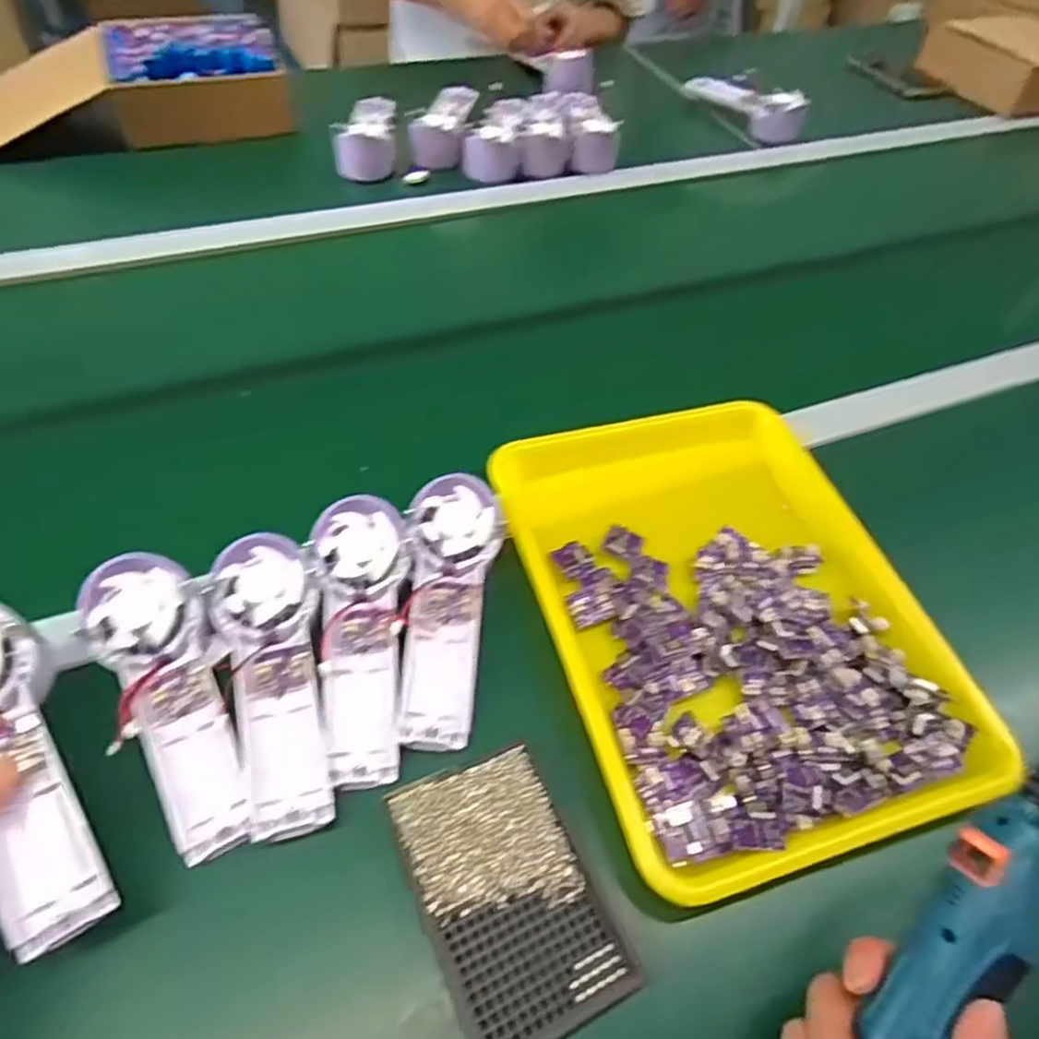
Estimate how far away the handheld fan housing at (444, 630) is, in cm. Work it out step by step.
Edges: (458, 473), (446, 752)
True span ≈ 18.3 cm
Apparent span = √((458 − 446)² + (752 − 473)²) = 279 px
Focal length ≈ 700 px
Depth = focal length × true span ÷ apparent span = 700 × 18.3 ÷ 279 = 45.9 cm
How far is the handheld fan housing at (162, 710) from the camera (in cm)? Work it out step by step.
Edges: (118, 556), (225, 852)
True span ≈ 18.1 cm
Apparent span = √((225 − 118)² + (852 − 556)²) = 315 px
Depth = focal length × true span ÷ apparent span = 700 × 18.1 ÷ 315 = 40.2 cm
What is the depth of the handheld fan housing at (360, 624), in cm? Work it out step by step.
Edges: (360, 495), (360, 790)
True span ≈ 18.6 cm
Apparent span = 790 − 495 = 295 px
Depth = focal length × true span ÷ apparent span = 700 × 18.6 ÷ 295 = 44.1 cm
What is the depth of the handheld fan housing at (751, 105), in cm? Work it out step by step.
Edges: (683, 92), (808, 111)
True span ≈ 18.1 cm
Apparent span = √((808 − 683)² + (111 − 92)²) = 126 px
Depth = focal length × true span ÷ apparent span = 700 × 18.1 ÷ 126 = 100.6 cm
